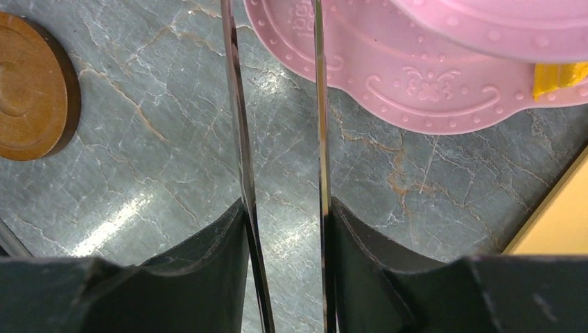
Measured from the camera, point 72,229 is 25.5 cm away.
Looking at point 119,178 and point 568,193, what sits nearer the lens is point 568,193.
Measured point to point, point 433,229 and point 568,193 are 7.6 cm apart.
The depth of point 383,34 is 17.2 cm.
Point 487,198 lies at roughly 18.5 cm from the camera.
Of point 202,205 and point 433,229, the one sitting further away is point 202,205.
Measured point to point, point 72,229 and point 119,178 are 7.3 cm apart.
